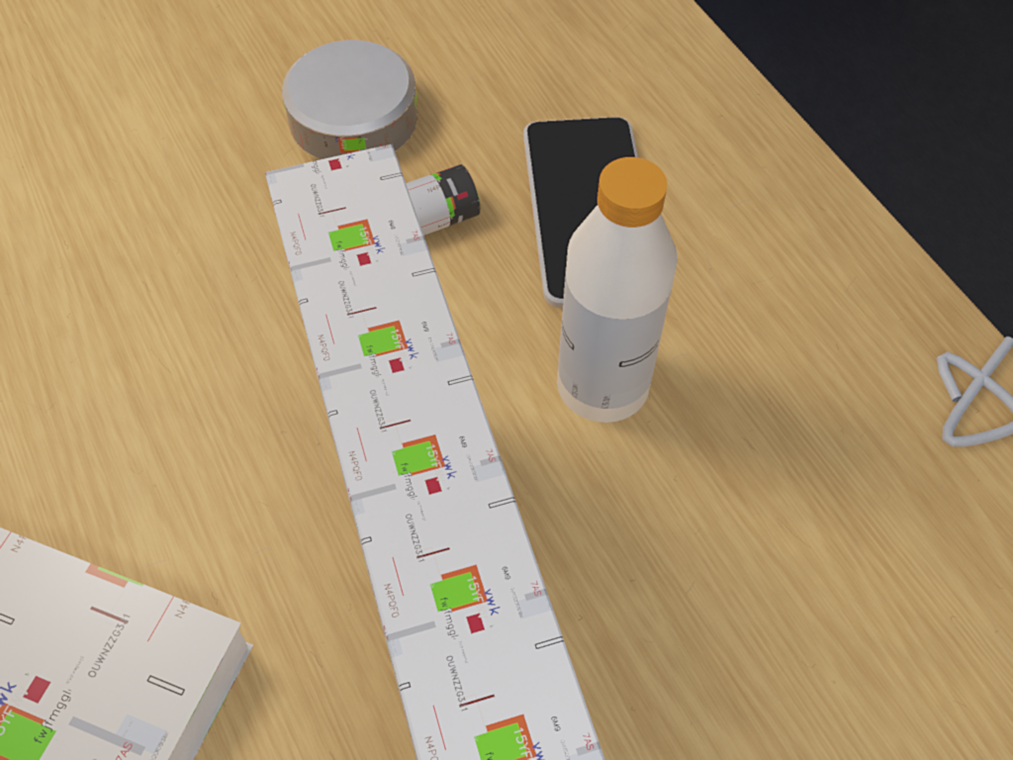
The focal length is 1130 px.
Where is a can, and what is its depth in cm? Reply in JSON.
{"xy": [350, 99], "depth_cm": 71.0}
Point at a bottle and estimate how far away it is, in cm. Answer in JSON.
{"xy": [616, 294], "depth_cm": 52.8}
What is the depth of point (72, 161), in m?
0.728
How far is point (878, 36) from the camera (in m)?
1.755
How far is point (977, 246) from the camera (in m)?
1.536
